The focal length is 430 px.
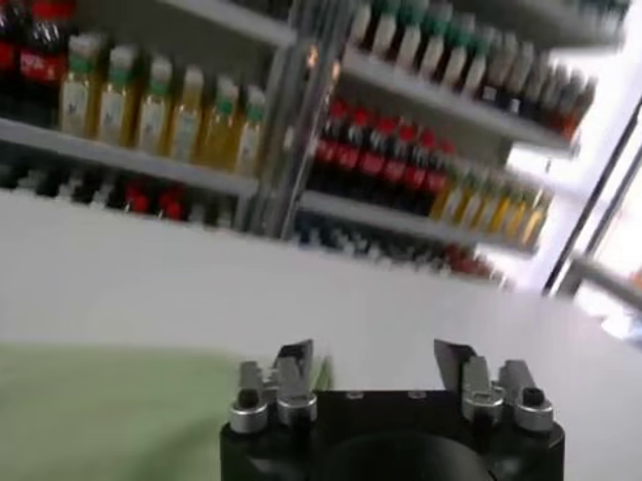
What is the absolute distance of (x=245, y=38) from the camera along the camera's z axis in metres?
1.261

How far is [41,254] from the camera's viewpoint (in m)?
0.390

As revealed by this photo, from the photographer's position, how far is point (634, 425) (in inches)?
17.50

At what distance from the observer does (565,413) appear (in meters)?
0.421

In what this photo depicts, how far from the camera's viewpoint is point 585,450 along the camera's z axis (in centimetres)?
37.8

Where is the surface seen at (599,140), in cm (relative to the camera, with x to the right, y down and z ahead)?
(139.3, -50.0, 205.9)

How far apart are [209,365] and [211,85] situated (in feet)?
2.827

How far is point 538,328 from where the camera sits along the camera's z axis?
1.981ft

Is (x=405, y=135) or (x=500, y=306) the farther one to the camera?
(x=405, y=135)

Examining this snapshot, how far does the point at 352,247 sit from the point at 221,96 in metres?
0.525

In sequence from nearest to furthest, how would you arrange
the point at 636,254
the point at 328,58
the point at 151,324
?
the point at 151,324
the point at 328,58
the point at 636,254

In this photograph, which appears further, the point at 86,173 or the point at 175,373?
the point at 86,173

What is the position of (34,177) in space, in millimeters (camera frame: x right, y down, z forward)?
(-676, -149, 1065)

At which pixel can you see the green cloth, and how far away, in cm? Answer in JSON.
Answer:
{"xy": [64, 405], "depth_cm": 25.7}

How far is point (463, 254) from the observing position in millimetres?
1506

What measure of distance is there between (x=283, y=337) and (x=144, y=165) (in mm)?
736

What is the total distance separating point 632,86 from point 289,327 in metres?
2.332

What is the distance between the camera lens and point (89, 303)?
1.153ft
